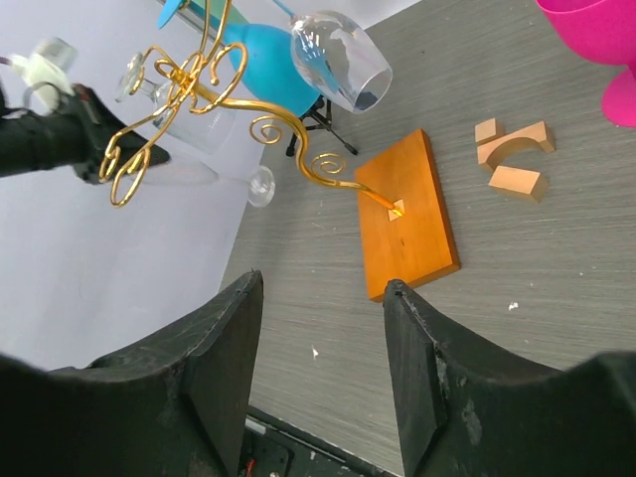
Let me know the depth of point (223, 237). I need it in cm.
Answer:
94.8 centimeters
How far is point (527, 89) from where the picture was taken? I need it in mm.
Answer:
498 millimeters
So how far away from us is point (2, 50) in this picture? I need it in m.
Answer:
0.695 meters
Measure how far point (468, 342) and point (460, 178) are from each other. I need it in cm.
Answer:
46.5 centimeters
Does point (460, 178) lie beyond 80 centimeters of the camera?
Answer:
no
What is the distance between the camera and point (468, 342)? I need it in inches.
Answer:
3.5 inches
